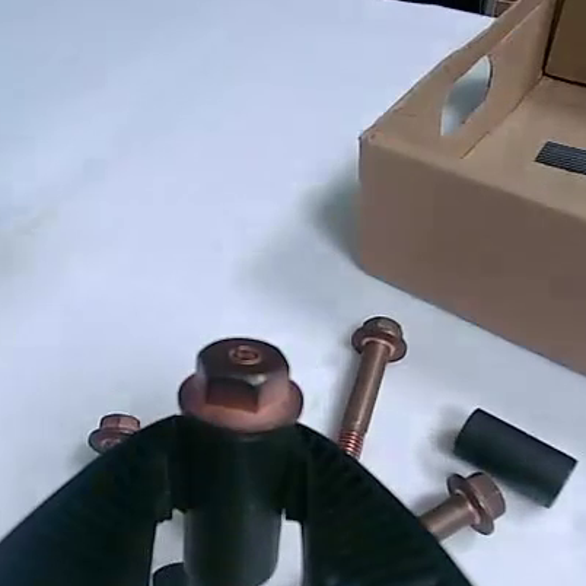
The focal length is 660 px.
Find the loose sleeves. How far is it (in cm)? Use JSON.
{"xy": [515, 455], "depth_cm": 20.5}
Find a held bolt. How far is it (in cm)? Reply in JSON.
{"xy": [239, 382], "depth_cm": 11.0}
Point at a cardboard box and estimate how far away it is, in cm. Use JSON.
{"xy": [478, 244], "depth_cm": 22.7}
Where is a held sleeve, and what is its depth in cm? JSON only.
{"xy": [231, 513], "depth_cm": 11.8}
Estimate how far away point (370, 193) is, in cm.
24.4
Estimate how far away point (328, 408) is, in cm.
23.9
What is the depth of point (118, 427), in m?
0.224
